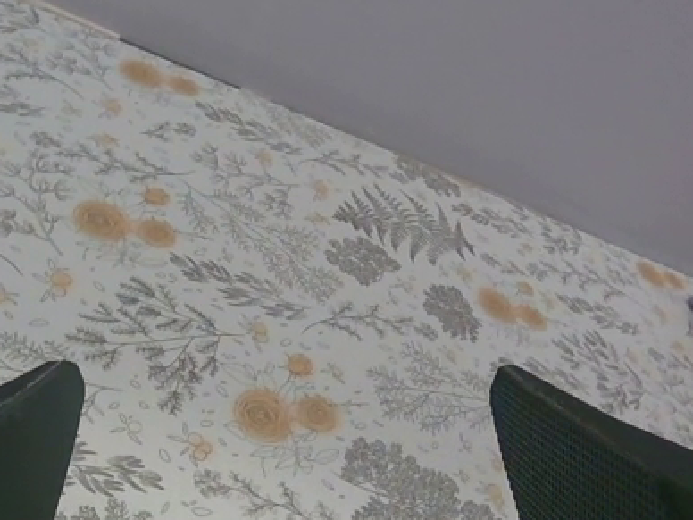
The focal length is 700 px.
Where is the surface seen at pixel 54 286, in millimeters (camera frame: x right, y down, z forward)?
(-186, 17, 432)

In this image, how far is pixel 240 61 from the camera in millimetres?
711

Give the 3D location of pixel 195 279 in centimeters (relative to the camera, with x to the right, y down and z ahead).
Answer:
(-10.8, 1.4, 49.5)

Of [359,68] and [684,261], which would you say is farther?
[684,261]

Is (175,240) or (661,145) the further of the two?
(661,145)

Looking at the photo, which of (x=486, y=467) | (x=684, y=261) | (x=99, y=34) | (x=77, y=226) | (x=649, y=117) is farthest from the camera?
(x=684, y=261)

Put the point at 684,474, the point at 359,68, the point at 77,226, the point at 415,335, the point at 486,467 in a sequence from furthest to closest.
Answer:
the point at 359,68, the point at 415,335, the point at 486,467, the point at 77,226, the point at 684,474

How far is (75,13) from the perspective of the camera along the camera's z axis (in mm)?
666

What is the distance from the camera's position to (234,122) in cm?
65.1

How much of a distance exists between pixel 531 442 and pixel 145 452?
0.31 metres

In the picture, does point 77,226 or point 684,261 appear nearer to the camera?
point 77,226

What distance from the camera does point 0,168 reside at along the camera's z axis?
0.48 m

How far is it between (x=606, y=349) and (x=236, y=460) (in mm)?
422

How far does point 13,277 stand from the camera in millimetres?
421

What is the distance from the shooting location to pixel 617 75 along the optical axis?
73.4 cm

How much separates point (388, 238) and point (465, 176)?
0.694 feet

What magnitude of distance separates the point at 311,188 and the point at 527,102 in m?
0.27

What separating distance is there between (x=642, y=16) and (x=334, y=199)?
338 millimetres

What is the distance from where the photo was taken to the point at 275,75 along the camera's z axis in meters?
0.72

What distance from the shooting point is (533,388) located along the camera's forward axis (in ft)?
0.42

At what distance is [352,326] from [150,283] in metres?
0.16

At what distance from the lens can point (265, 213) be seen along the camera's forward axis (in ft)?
1.91

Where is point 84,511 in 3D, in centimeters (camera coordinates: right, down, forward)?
(-13.6, 13.1, 34.7)
